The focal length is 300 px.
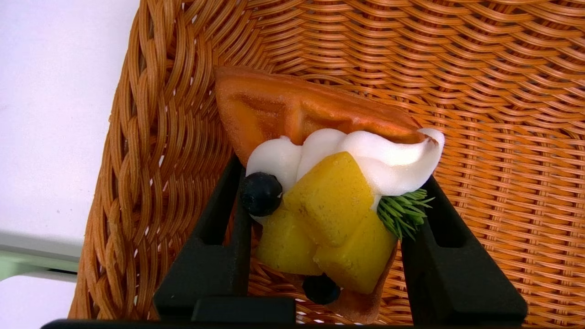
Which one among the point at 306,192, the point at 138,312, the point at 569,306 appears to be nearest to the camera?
the point at 306,192

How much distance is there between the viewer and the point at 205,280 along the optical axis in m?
0.074

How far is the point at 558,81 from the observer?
14.6cm

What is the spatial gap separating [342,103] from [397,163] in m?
0.026

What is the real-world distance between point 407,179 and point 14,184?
0.728ft

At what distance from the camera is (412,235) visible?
0.089 m

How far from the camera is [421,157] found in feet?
0.289

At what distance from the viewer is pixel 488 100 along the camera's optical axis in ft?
0.536

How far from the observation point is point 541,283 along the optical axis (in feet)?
0.560

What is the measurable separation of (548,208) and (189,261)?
0.201 meters

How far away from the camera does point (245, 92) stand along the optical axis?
0.319 ft

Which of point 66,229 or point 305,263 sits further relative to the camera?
point 66,229

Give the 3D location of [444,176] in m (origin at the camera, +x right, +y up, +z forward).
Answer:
(0.087, -0.006, 0.172)

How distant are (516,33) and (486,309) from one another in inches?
4.69

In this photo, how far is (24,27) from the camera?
0.609 ft

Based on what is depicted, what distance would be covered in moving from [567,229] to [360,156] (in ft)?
0.563

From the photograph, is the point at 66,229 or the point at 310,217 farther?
the point at 66,229

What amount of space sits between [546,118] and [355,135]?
0.152 metres

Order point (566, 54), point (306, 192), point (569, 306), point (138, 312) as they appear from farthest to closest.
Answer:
point (569, 306), point (566, 54), point (138, 312), point (306, 192)

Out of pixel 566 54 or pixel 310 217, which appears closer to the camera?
pixel 310 217

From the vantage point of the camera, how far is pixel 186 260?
0.080m

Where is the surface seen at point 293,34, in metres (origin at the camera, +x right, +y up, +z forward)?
(-0.001, 0.064, 0.142)

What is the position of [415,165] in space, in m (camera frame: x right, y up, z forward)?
(0.036, 0.000, 0.087)
